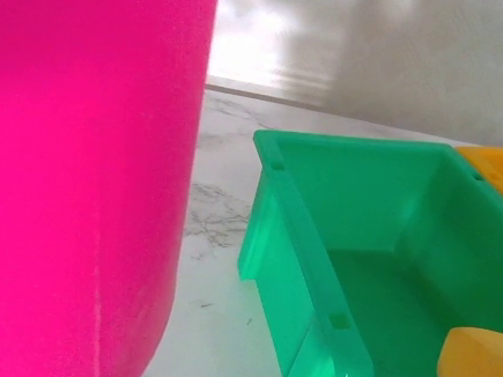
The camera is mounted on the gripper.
Operator: Relative to where the hand is now, is the green bin at (383, 280) left or right?
A) left
B) right
Robot: B
Operator: After a 11 centimetres push forward along its pointing axis, is the end effector still shy of the green bin at (383, 280)?
A) Yes
B) No
Robot: A
